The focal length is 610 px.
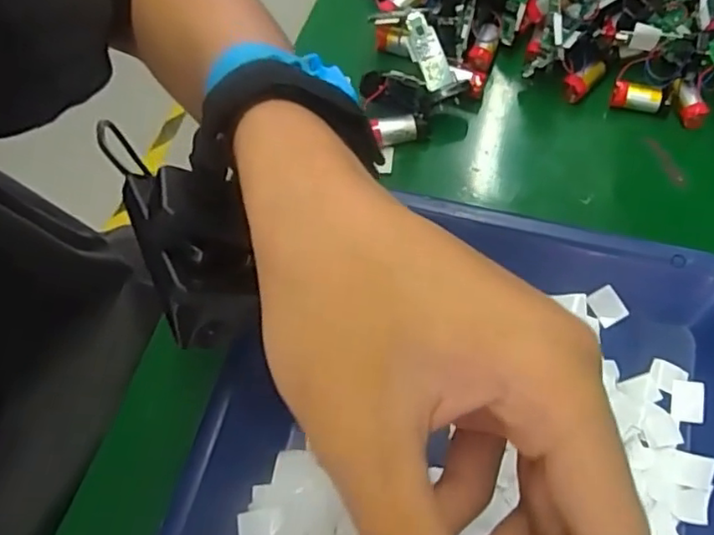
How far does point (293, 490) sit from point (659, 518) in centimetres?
17.0

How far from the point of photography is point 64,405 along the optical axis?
34.4cm

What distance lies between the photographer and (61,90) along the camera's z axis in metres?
0.313

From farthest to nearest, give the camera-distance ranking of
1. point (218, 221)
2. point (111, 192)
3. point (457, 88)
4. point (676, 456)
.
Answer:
point (111, 192) > point (457, 88) > point (676, 456) > point (218, 221)

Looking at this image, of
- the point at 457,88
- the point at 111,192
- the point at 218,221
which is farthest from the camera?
the point at 111,192

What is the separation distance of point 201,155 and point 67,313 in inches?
6.51

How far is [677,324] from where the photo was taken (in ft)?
0.973

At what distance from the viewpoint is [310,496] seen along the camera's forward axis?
286 millimetres

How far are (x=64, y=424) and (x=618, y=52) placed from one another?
38.0 centimetres

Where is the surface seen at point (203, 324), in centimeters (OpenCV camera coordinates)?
(-4.9, 1.9, 21.8)

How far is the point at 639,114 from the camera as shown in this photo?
35.9 cm

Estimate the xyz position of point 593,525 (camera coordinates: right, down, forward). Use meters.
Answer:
(0.049, 0.054, 0.119)

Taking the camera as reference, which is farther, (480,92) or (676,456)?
(480,92)

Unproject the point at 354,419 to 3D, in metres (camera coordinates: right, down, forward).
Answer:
(0.000, 0.034, 0.137)

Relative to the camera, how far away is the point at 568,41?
1.141 feet

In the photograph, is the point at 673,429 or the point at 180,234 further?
the point at 673,429

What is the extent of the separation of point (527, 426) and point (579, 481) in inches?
0.62

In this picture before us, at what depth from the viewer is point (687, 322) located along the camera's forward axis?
295 millimetres

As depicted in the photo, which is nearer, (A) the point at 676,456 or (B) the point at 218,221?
(B) the point at 218,221

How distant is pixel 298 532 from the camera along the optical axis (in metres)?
0.281

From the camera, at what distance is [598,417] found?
0.119m

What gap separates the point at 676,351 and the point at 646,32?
0.613 ft

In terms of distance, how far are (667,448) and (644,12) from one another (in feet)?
0.804
